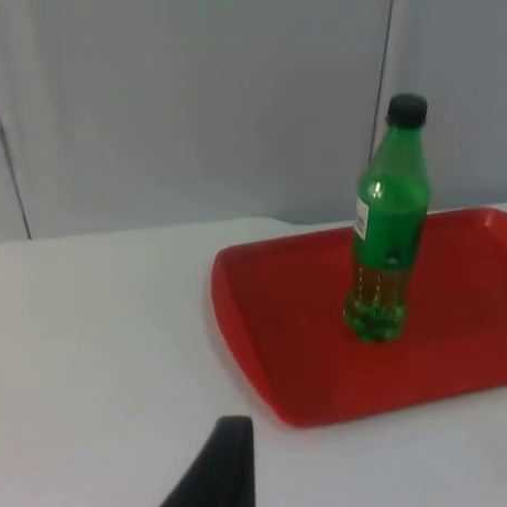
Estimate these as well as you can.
- What's the grasp width for the bottle located at (394, 186)? Use a full sentence.
- The width across the bottle located at (394, 186) works out to 2.2 inches.
- How far is the tray from me, looking through this camera? Use a full sentence.
- From the lens, the tray is about 27.2 inches away.
- How much distance lies between the tray located at (506, 307) and the bottle located at (394, 186), point to point? Use a full sentence.
- From the tray located at (506, 307) to the bottle located at (394, 186) it is 9.3 inches.
